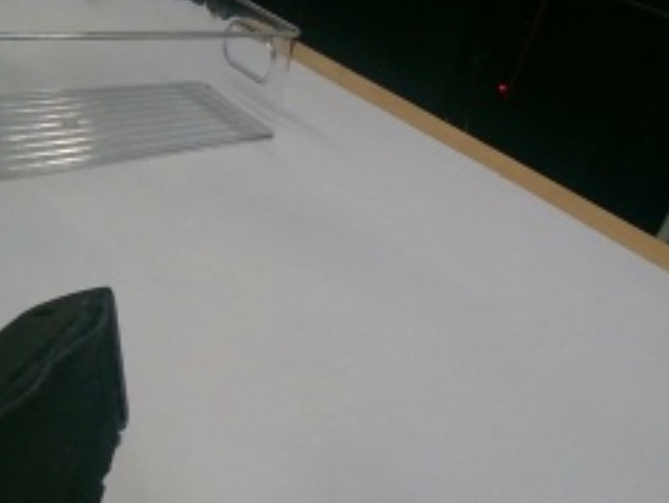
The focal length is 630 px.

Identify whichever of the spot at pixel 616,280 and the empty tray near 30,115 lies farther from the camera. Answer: spot at pixel 616,280
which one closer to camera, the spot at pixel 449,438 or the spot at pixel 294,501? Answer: spot at pixel 294,501
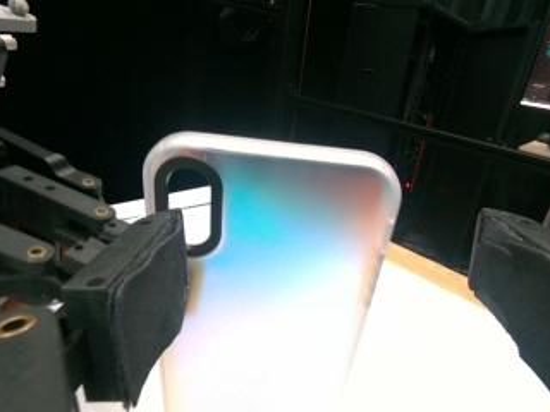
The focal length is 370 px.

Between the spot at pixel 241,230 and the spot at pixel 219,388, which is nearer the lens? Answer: spot at pixel 241,230
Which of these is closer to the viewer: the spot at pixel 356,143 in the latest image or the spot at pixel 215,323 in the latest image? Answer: spot at pixel 215,323 in the latest image
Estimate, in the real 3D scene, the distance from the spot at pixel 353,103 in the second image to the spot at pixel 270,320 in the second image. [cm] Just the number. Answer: 156.9
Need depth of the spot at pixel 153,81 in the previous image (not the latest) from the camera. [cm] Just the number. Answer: 36.8
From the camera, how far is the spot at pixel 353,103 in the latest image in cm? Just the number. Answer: 158.0
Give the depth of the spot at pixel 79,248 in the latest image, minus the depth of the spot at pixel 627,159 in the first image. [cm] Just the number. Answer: -150.9
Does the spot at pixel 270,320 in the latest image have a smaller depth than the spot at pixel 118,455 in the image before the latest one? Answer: yes
